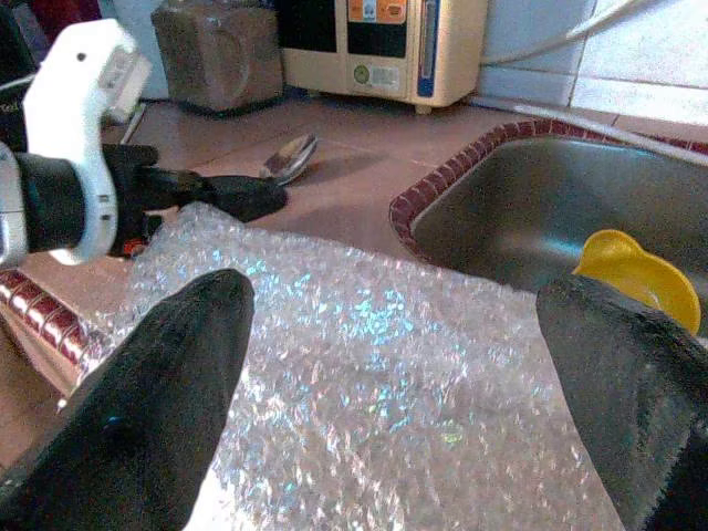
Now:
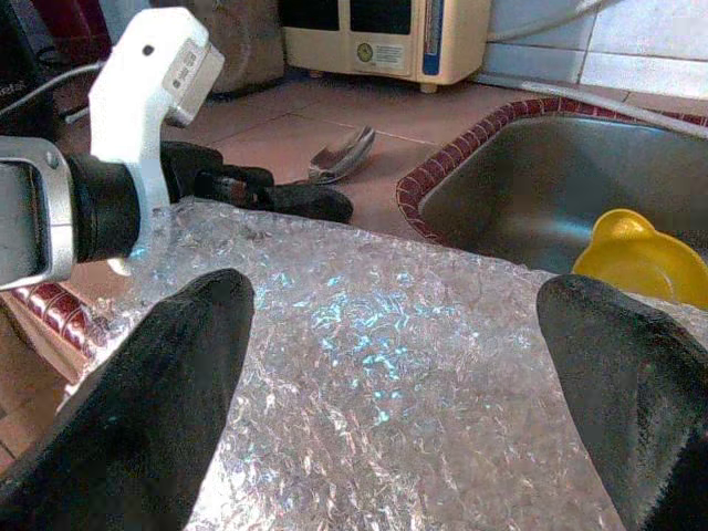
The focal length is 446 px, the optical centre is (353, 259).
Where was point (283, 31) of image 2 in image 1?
[282, 52]
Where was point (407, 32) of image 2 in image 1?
[403, 55]
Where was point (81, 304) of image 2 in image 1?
[78, 319]
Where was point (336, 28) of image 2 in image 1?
[334, 50]
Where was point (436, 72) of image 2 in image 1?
[430, 94]
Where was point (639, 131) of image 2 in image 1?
[628, 154]
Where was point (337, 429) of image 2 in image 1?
[327, 442]
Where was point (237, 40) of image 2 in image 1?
[236, 59]
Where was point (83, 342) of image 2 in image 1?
[79, 357]
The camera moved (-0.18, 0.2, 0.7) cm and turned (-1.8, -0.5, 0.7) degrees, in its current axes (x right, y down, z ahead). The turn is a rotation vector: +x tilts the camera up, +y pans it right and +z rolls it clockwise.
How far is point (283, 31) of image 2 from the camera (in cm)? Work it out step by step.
Same point in image 1: (282, 52)
Lens distortion: small
Corrected for the turn = (282, 52) rotated by (1.8, 0.5, -0.7) degrees = (282, 36)
Shift in y = 36 - 31 = 5 px, too small to triangulate
Depth: about 52.1 cm
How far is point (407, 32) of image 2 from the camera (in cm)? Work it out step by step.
Same point in image 1: (403, 55)
Lens distortion: small
Corrected for the turn = (403, 55) rotated by (1.8, 0.5, -0.7) degrees = (405, 37)
Shift in y = 37 - 32 = 5 px, too small to triangulate
Depth: about 44.5 cm
